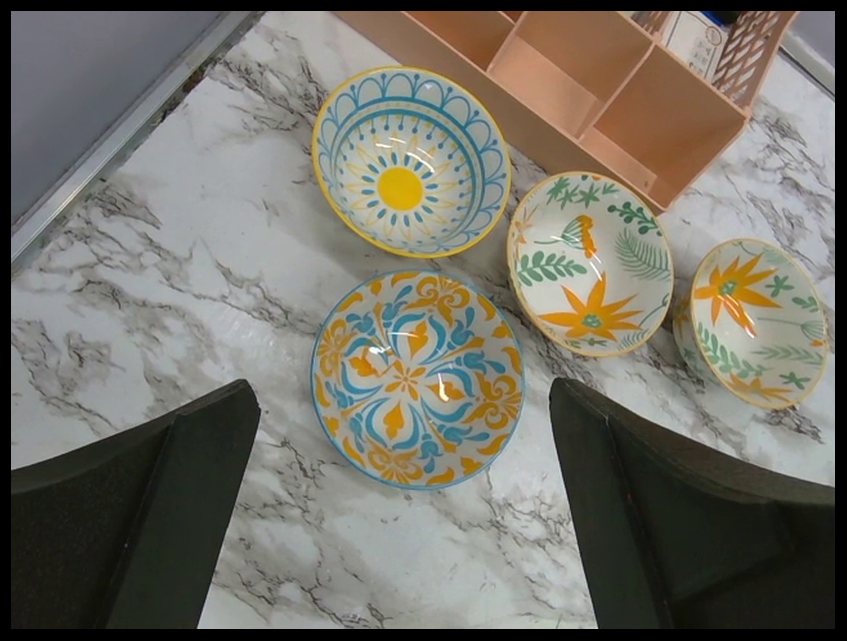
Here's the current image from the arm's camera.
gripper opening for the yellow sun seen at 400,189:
1.2 inches
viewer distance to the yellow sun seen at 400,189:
13.5 inches
